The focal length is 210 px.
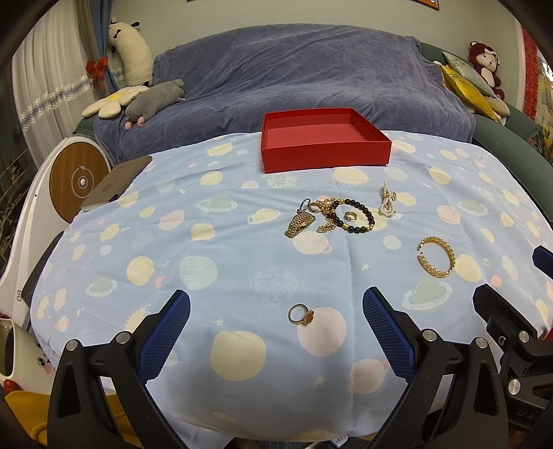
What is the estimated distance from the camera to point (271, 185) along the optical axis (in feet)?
1.142

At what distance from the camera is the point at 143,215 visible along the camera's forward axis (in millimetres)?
336

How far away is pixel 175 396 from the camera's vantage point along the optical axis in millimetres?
139

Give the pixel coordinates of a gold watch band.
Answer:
[300, 223]

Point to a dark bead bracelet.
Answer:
(353, 216)

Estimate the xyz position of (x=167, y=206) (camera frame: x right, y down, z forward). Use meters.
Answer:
(-0.196, -0.046, 0.344)

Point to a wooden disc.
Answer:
(80, 180)

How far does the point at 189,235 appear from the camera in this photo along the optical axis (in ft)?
0.938

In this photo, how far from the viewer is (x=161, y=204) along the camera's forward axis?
351mm

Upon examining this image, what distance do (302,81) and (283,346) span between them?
51.05 inches

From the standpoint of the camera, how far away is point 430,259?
8.47 inches

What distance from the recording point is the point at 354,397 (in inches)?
5.21

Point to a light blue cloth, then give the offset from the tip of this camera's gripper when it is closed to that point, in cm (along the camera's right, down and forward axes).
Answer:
[207, 249], offset (-8.9, -1.3, 13.4)

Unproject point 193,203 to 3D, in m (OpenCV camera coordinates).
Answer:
(-0.141, -0.048, 0.338)

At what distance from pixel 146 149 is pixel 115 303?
1034 mm

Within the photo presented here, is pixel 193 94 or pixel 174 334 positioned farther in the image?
pixel 193 94

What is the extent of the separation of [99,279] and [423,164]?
24.38 inches

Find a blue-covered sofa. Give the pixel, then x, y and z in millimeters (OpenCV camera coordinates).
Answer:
(311, 76), at (200, -921, 1013)

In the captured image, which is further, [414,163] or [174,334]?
[414,163]

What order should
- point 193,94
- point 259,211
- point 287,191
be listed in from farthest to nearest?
point 193,94 > point 287,191 > point 259,211

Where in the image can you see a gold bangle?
(436,257)

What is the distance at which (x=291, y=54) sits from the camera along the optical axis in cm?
98.1

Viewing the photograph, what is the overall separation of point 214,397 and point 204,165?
42.5cm
